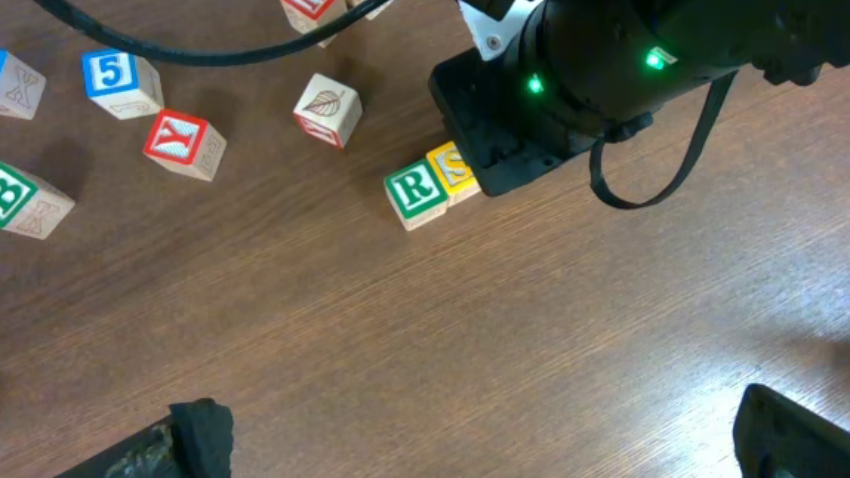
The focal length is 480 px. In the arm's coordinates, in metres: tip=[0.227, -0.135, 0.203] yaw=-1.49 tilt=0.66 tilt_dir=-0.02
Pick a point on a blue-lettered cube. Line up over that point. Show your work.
Blue-lettered cube: pixel (120, 76)
Where the gripper would land: (440, 374)
Gap right in the picture: about -0.198 m
Gap up in the picture: about 0.178 m
Picture right, in the arm's axes = (cos(yaw), sin(yaw)) = (cos(-1.49), sin(-1.49)) = (0.081, -0.997)
Picture up, in the arm's axes = (-sin(yaw), cos(yaw)) = (0.997, 0.081)
Move = gap right * picture right + gap up * picture up = -0.198 * (0.081, -0.997) + 0.178 * (0.997, 0.081) = (0.161, 0.212) m
Goal = tip + move = (0.227, -0.135) + (0.161, 0.212) = (0.388, 0.077) m
Distance to move = sqrt(0.161^2 + 0.212^2) = 0.266 m
Lined up before moving (within 0.02 m)? 0.266 >= 0.02, so no
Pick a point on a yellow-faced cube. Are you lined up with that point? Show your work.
Yellow-faced cube: pixel (459, 184)
Where the gripper would land: (440, 374)
Gap right in the picture: about 0.009 m
Gap up in the picture: about 0.116 m
Picture right, in the arm's axes = (cos(yaw), sin(yaw)) = (cos(-1.49), sin(-1.49)) = (0.081, -0.997)
Picture up, in the arm's axes = (-sin(yaw), cos(yaw)) = (0.997, 0.081)
Move = gap right * picture right + gap up * picture up = 0.009 * (0.081, -0.997) + 0.116 * (0.997, 0.081) = (0.116, 0.000) m
Goal = tip + move = (0.227, -0.135) + (0.116, 0.000) = (0.343, -0.135) m
Distance to move = sqrt(0.116^2 + 0.000^2) = 0.116 m
Lined up (within 0.02 m)? 0.116 >= 0.02, so no
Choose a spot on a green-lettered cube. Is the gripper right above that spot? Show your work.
Green-lettered cube: pixel (413, 185)
Where the gripper would land: (440, 374)
Gap right in the picture: about -0.019 m
Gap up in the picture: about 0.113 m
Picture right, in the arm's axes = (cos(yaw), sin(yaw)) = (cos(-1.49), sin(-1.49)) = (0.081, -0.997)
Picture up, in the arm's axes = (-sin(yaw), cos(yaw)) = (0.997, 0.081)
Move = gap right * picture right + gap up * picture up = -0.019 * (0.081, -0.997) + 0.113 * (0.997, 0.081) = (0.111, 0.028) m
Goal = tip + move = (0.227, -0.135) + (0.111, 0.028) = (0.338, -0.107) m
Distance to move = sqrt(0.111^2 + 0.028^2) = 0.114 m
Lined up (within 0.02 m)? 0.114 >= 0.02, so no
